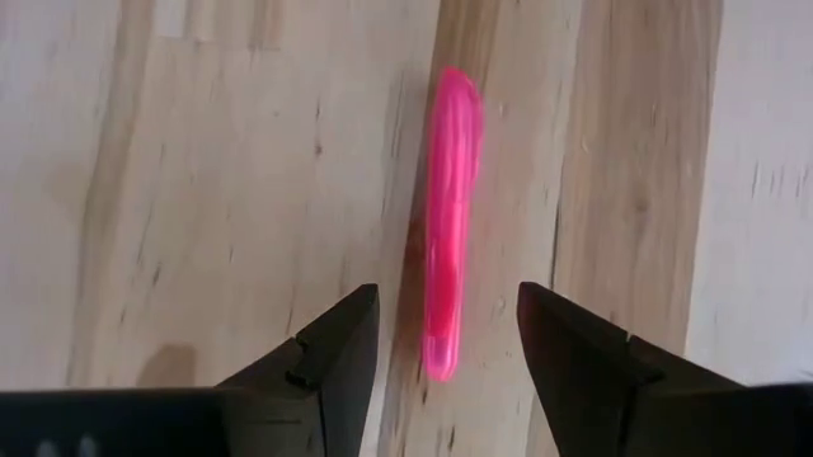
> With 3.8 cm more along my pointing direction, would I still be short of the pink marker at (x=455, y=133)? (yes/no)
No.
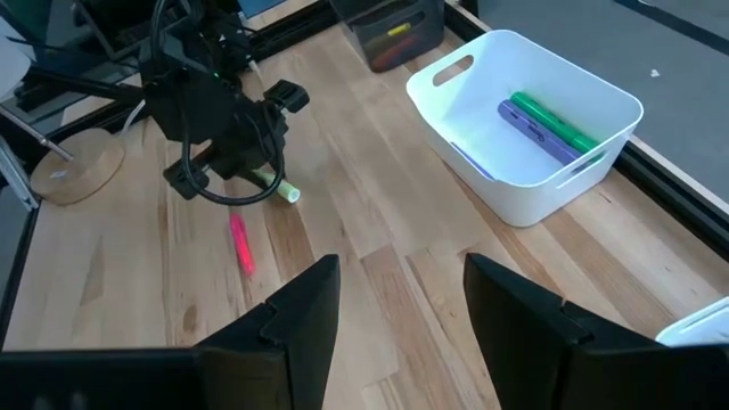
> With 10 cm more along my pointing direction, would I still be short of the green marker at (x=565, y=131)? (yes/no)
Yes.
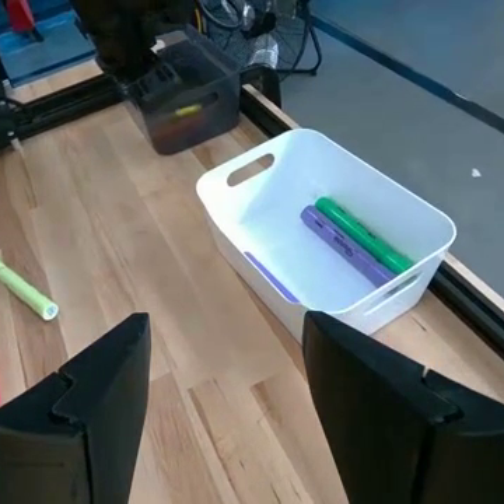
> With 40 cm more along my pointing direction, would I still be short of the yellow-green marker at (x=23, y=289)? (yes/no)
No.
